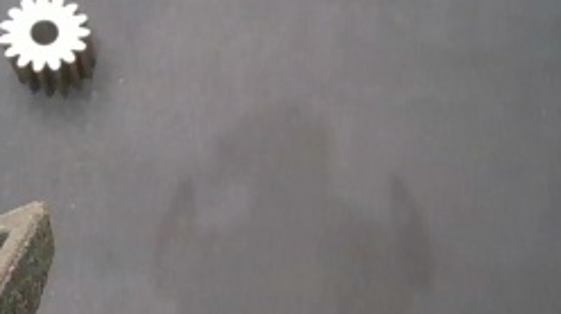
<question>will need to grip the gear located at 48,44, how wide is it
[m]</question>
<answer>Somewhere near 0.042 m.</answer>
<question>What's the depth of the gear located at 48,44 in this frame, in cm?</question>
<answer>The camera is 36.6 cm from the gear located at 48,44.</answer>
